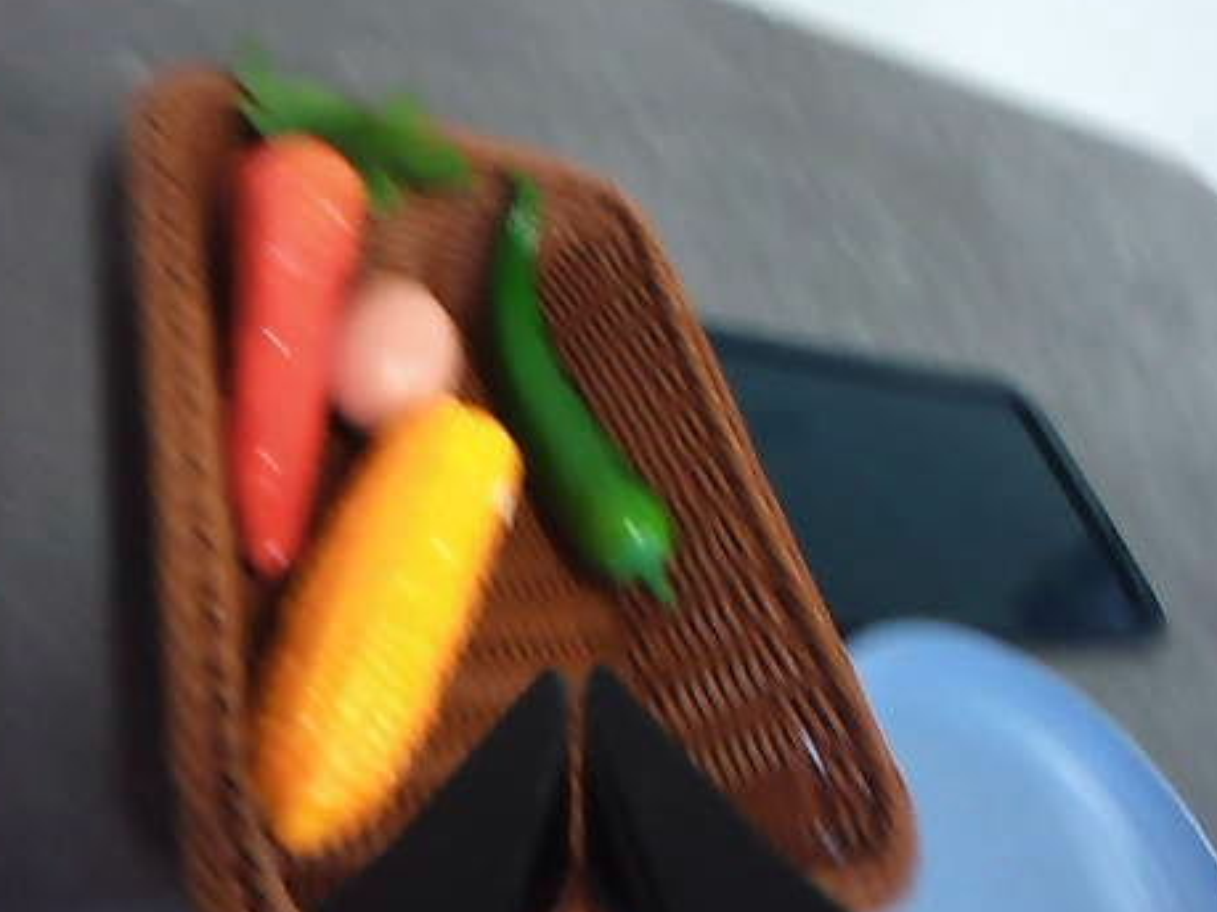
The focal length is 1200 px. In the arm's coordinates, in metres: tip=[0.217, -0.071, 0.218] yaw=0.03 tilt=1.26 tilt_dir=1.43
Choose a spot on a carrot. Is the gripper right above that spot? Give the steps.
Carrot: pixel (285, 372)
Spot straight below the gripper: below the picture
Gap right in the picture: about -0.025 m
Gap up in the picture: about 0.200 m
Picture right, in the arm's axes = (cos(yaw), sin(yaw)) = (cos(0.03), sin(0.03)) = (1.000, 0.030)
Picture up, in the arm's axes = (-sin(yaw), cos(yaw)) = (-0.030, 1.000)
Move = gap right * picture right + gap up * picture up = -0.025 * (1.000, 0.030) + 0.200 * (-0.030, 1.000) = (-0.031, 0.199) m
New position = tip + move = (0.217, -0.071) + (-0.031, 0.199) = (0.186, 0.128) m
Length of the move = sqrt((-0.031)^2 + 0.199^2) = 0.201 m
Lined up (within 0.02 m)? 0.201 >= 0.02, so no
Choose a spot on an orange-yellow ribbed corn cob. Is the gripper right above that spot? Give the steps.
Orange-yellow ribbed corn cob: pixel (385, 619)
Spot straight below the gripper: below the picture
Gap right in the picture: about 0.015 m
Gap up in the picture: about 0.121 m
Picture right, in the arm's axes = (cos(yaw), sin(yaw)) = (cos(0.03), sin(0.03)) = (1.000, 0.030)
Picture up, in the arm's axes = (-sin(yaw), cos(yaw)) = (-0.030, 1.000)
Move = gap right * picture right + gap up * picture up = 0.015 * (1.000, 0.030) + 0.121 * (-0.030, 1.000) = (0.011, 0.121) m
New position = tip + move = (0.217, -0.071) + (0.011, 0.121) = (0.228, 0.050) m
Length of the move = sqrt(0.011^2 + 0.121^2) = 0.121 m
Lined up (within 0.02 m)? 0.121 >= 0.02, so no
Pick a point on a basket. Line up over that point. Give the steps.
Basket: pixel (743, 677)
Spot straight below the gripper: below the picture
Gap right in the picture: about 0.133 m
Gap up in the picture: about 0.152 m
Picture right, in the arm's axes = (cos(yaw), sin(yaw)) = (cos(0.03), sin(0.03)) = (1.000, 0.030)
Picture up, in the arm's axes = (-sin(yaw), cos(yaw)) = (-0.030, 1.000)
Move = gap right * picture right + gap up * picture up = 0.133 * (1.000, 0.030) + 0.152 * (-0.030, 1.000) = (0.128, 0.156) m
New position = tip + move = (0.217, -0.071) + (0.128, 0.156) = (0.345, 0.085) m
Length of the move = sqrt(0.128^2 + 0.156^2) = 0.202 m
Already lined up (within 0.02 m)? 0.202 >= 0.02, so no
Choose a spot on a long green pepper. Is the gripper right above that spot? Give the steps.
Long green pepper: pixel (574, 438)
Spot straight below the gripper: below the picture
Gap right in the picture: about 0.072 m
Gap up in the picture: about 0.224 m
Picture right, in the arm's axes = (cos(yaw), sin(yaw)) = (cos(0.03), sin(0.03)) = (1.000, 0.030)
Picture up, in the arm's axes = (-sin(yaw), cos(yaw)) = (-0.030, 1.000)
Move = gap right * picture right + gap up * picture up = 0.072 * (1.000, 0.030) + 0.224 * (-0.030, 1.000) = (0.065, 0.226) m
New position = tip + move = (0.217, -0.071) + (0.065, 0.226) = (0.282, 0.155) m
Length of the move = sqrt(0.065^2 + 0.226^2) = 0.235 m
Lined up (within 0.02 m)? 0.235 >= 0.02, so no
